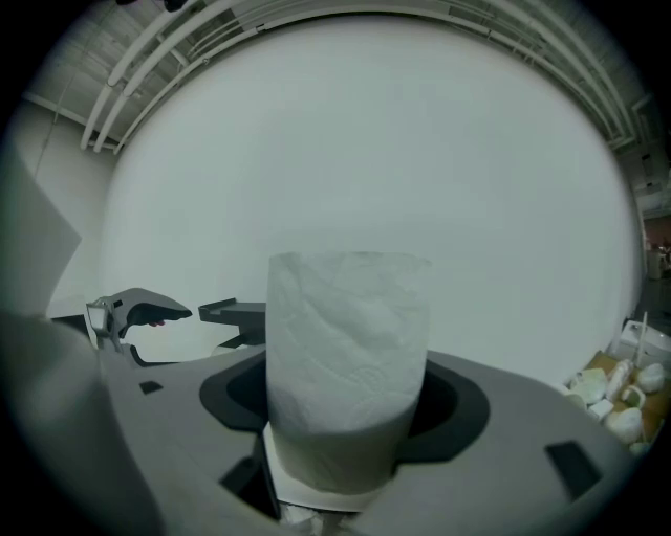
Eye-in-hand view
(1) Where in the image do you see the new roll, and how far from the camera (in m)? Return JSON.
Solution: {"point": [348, 367], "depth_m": 0.060}
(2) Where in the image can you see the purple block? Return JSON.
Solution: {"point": null}
